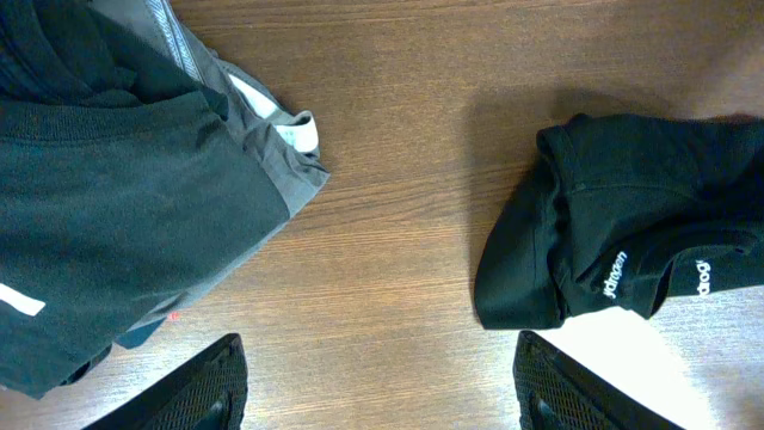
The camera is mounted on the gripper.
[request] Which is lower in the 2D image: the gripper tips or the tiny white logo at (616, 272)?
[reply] The gripper tips
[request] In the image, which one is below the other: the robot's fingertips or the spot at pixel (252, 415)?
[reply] The spot at pixel (252, 415)
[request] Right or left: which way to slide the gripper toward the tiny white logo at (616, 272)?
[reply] Right
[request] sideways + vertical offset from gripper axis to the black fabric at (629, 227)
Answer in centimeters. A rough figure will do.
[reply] 19 cm right, then 7 cm down
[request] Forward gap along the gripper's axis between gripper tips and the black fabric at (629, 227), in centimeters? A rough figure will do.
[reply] 19 cm
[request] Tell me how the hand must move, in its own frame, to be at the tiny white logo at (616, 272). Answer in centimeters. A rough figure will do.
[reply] 18 cm right, then 10 cm down, then 18 cm forward
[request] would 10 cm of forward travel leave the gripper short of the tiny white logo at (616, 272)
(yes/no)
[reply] Yes
